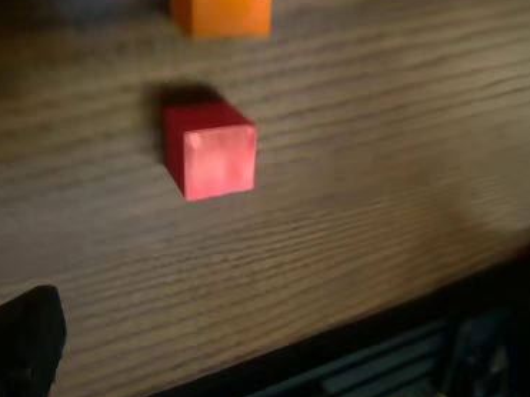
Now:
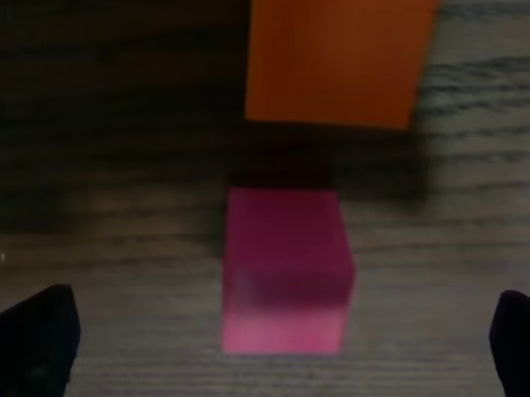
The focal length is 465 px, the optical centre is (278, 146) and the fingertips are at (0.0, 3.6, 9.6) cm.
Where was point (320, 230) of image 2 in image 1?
[228, 114]
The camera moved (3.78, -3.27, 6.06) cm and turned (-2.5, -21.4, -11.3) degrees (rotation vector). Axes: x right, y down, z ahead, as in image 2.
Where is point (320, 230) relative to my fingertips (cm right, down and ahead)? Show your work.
Match in image 1: (228, 114)
Lens distortion: small
Without the rotation = (228, 114) rotated by (2.5, 21.4, 11.3) degrees = (414, 100)
Parallax in y = 100 - 230 = -130 px
Pixels from centre = 100 - 146 = -46 px
Depth = (focal length · move down - pixels from centre · move ahead) / parallax = (465 · (-3.27) - (-46) · 6.06) / (-130) = (-1520.55 - (-278.76)) / (-130) = -1241.79 / (-130) = 9.6 cm
Right of the camera = (x - centre x) · depth / focal length = (320 - 278) · 9.6 / 465 = 0.9 cm
Down from the camera = (y - centre y) · depth / focal length = (230 - 146) · 9.6 / 465 = 1.7 cm
Offset = (right, down, depth) - fingertips = (0.9, 1.7, 9.6) - (0.0, 3.6, 9.6) = (0.9, -1.9, 0.0) cm
Is that point where the fingertips would close? maybe
